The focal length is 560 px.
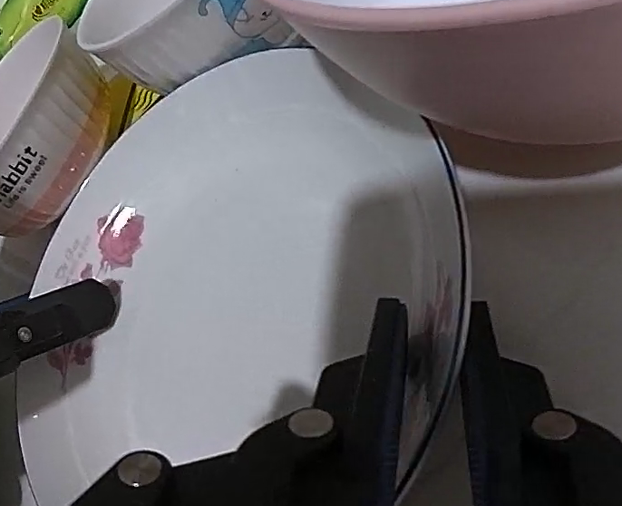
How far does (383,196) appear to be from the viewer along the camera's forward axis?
0.502 feet

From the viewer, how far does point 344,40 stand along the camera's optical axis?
0.266 ft

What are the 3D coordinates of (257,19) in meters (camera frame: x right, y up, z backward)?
(-0.021, 0.079, -0.180)

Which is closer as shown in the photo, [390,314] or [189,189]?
[390,314]

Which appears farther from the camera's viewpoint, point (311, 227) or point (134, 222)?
point (134, 222)

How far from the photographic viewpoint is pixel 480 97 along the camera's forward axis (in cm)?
8.3

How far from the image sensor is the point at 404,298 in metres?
0.139

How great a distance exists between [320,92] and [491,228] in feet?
0.223

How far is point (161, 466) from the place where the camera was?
0.077 metres

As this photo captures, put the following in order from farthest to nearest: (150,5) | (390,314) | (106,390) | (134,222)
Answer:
(150,5), (134,222), (106,390), (390,314)

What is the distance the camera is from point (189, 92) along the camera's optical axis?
19.5cm

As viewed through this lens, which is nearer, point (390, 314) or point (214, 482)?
point (214, 482)

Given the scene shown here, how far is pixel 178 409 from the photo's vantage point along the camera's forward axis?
17.0cm

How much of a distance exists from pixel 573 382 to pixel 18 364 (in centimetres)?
16.0

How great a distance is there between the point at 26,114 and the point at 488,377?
20.5 centimetres

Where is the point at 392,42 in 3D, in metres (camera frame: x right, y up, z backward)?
(0.011, 0.029, -0.074)

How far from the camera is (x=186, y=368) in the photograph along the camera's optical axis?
17.5cm

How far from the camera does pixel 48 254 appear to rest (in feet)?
0.681

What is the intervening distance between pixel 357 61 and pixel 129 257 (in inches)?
5.74

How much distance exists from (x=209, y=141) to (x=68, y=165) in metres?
0.084

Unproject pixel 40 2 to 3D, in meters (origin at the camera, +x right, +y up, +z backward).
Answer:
(-0.243, 0.198, -0.403)

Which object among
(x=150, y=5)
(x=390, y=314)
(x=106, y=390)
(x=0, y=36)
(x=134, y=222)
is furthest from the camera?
(x=0, y=36)
